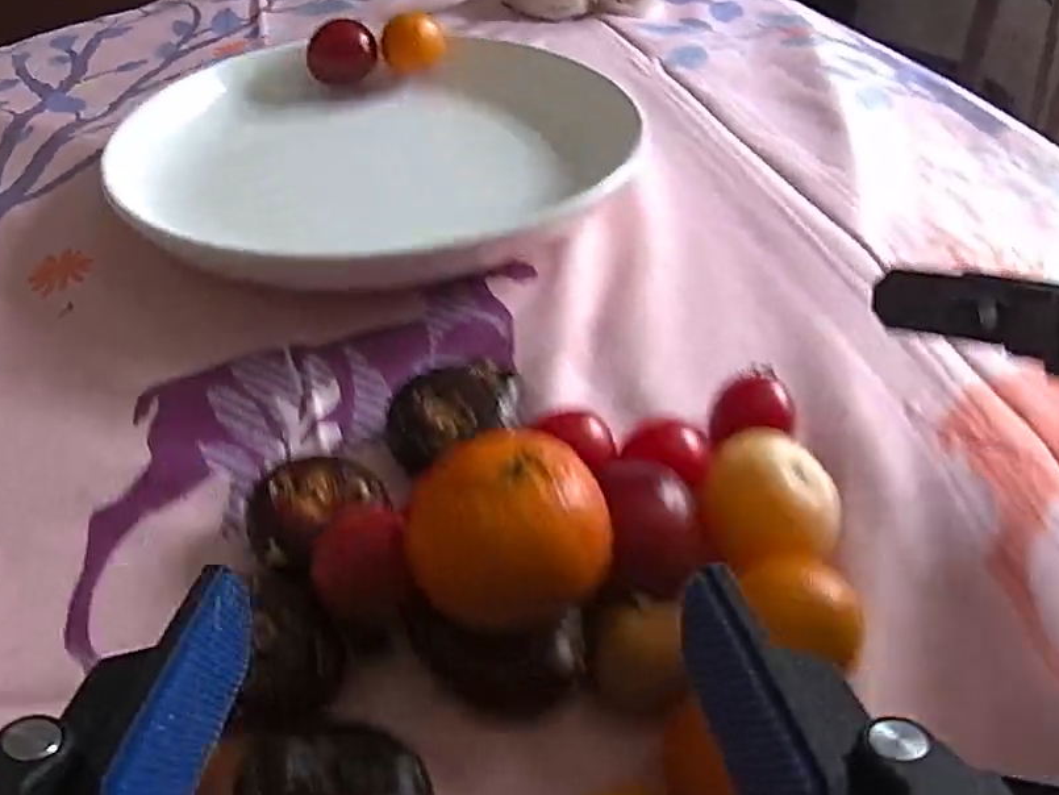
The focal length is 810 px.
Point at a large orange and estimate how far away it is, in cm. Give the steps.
Location: (507, 525)
Opposite edges: (426, 597), (589, 470)
Size in pixels = √((589 - 426)² + (597 - 470)²) = 207 px
Physical size ≈ 4.6 cm
Distance = focal length × physical size / size in pixels = 810 × 4.6 / 207 = 18.0 cm
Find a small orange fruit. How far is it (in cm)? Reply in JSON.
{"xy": [413, 41], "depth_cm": 44.3}
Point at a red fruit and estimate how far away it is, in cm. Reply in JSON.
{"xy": [342, 51], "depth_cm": 43.4}
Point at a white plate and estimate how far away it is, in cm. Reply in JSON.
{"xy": [371, 198], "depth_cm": 37.0}
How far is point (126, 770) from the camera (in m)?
0.071
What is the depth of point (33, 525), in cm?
23.4
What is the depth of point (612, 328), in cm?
30.3
